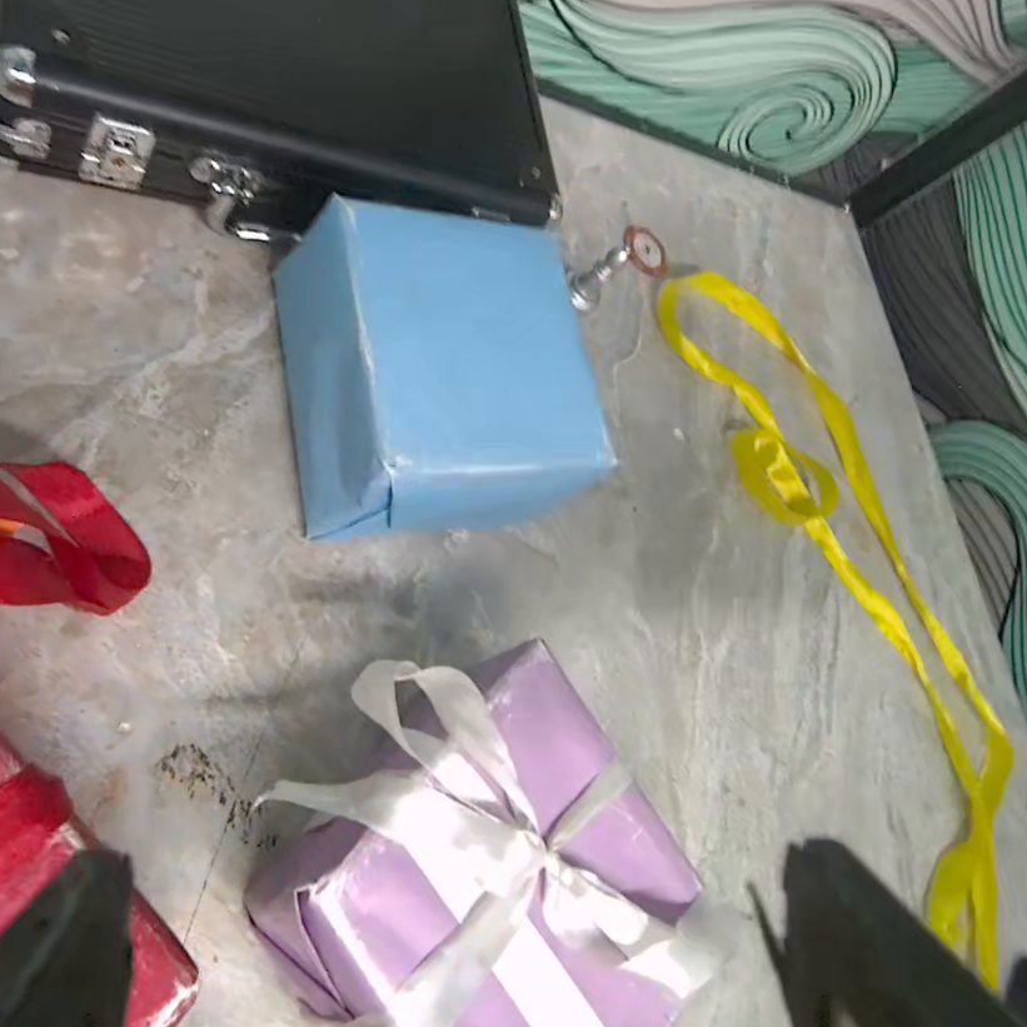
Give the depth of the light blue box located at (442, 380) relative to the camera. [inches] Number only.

14.8

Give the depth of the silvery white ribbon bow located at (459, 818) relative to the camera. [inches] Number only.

11.9

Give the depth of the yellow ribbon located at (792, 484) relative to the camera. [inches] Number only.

23.9

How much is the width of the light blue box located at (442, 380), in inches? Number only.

5.8

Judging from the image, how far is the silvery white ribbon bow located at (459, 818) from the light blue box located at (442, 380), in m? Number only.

0.165

